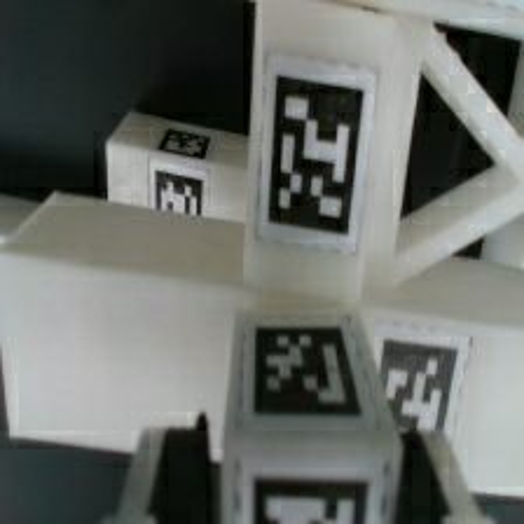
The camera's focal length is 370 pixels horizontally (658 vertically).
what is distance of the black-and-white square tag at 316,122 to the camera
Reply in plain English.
Estimated at 8.7cm.
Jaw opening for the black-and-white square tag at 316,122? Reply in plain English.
Around 2.4cm, I'd say.
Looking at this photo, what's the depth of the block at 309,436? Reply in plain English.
I'd say 6.5cm.
